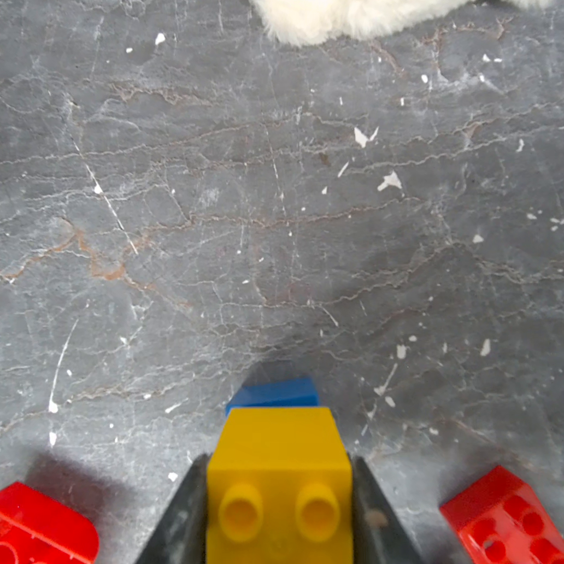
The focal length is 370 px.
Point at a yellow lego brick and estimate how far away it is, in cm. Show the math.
Position in the image: (277, 471)
Endpoints: (208, 499), (350, 499)
Size in the image = 350 - 208 = 142 px
Physical size ≈ 2.8 cm
Distance = focal length × physical size / size in the image = 370 × 2.8 / 142 = 7.3 cm
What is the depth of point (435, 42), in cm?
17.9
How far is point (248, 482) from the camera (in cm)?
7.2
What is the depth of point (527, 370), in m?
0.158
